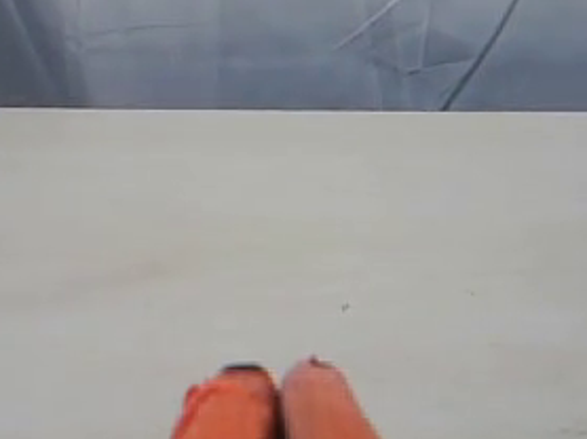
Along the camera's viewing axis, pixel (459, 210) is 59 cm out.
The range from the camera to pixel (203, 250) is 54 cm.
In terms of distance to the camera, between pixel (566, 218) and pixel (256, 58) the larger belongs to pixel (256, 58).
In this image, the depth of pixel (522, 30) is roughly 78 cm.
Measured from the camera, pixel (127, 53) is 77 cm away.
